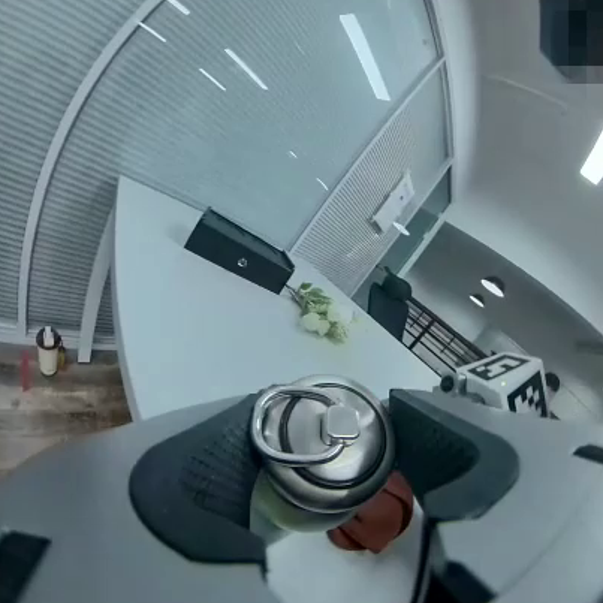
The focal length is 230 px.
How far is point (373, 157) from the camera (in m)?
1.24
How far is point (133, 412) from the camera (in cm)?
13.0
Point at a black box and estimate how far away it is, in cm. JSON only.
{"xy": [216, 238], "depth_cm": 43.6}
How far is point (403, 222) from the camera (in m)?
2.06
